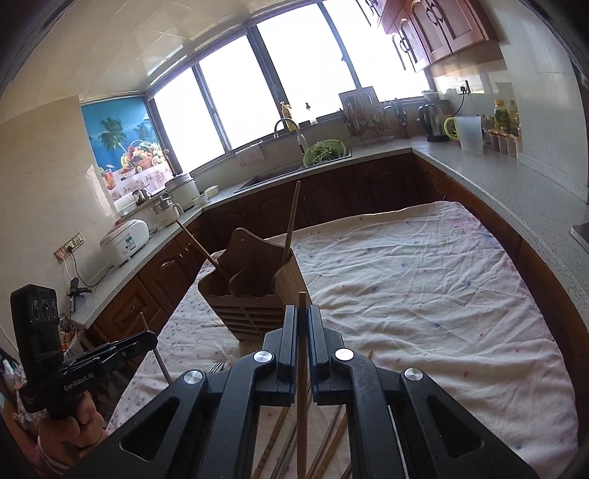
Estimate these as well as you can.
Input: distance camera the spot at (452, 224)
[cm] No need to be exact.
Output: Roughly 43 cm from the viewpoint.
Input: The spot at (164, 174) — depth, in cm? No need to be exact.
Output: 195 cm, roughly.
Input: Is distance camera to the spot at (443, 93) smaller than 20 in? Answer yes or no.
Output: No.
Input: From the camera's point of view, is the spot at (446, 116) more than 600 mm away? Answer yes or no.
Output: Yes.
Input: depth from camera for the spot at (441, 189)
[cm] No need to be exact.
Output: Around 75 cm.
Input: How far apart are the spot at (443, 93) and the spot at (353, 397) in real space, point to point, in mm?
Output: roughly 2066 mm
